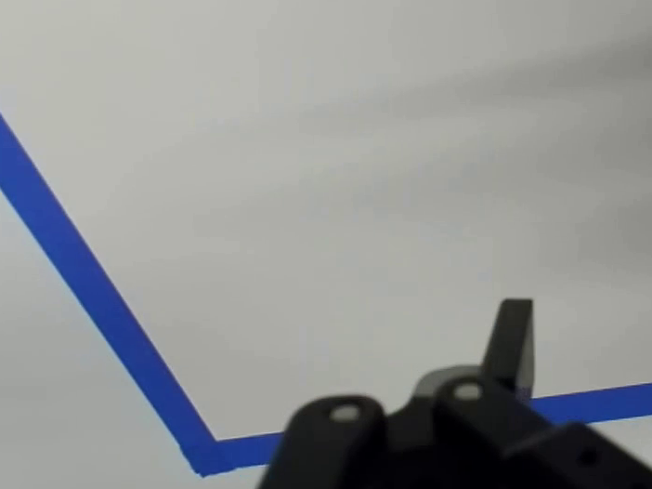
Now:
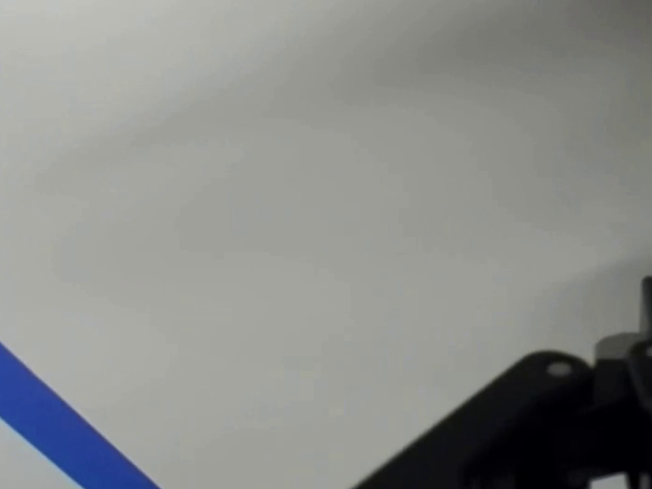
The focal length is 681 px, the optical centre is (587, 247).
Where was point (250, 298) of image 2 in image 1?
[218, 195]
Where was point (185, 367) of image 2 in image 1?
[166, 228]
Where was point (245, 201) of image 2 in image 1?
[230, 139]
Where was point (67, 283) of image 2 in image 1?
[105, 161]
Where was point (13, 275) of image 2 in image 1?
[72, 149]
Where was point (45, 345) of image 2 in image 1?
[79, 195]
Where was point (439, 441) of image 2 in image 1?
on the gripper
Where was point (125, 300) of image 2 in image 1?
[139, 179]
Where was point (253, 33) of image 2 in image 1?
[257, 52]
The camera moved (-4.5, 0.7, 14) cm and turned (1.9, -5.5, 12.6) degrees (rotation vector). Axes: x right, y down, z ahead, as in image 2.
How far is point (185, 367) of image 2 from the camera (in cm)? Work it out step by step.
In image 1: (166, 228)
Lens distortion: small
With the camera's turn undone = (166, 228) rotated by (-1.9, 5.5, -12.6) degrees = (258, 332)
Shift in x = 258 - 185 = 73 px
Pixels from centre = 258 - 587 = -329 px
Depth = (focal length · move right - pixels from centre · move ahead) / shift = (681 · (-4.5) - (-329) · 14) / 73 = (-3064.5 - (-4606)) / 73 = 1541.5 / 73 = 21.1 cm
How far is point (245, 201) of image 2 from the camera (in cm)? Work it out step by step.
In image 1: (230, 139)
Lens distortion: small
With the camera's turn undone = (230, 139) rotated by (-1.9, 5.5, -12.6) degrees = (298, 236)
Shift in x = 298 - 245 = 53 px
Pixels from centre = 298 - 587 = -289 px
Depth = (focal length · move right - pixels from centre · move ahead) / shift = (681 · (-4.5) - (-289) · 14) / 53 = (-3064.5 - (-4046)) / 53 = 981.5 / 53 = 18.5 cm
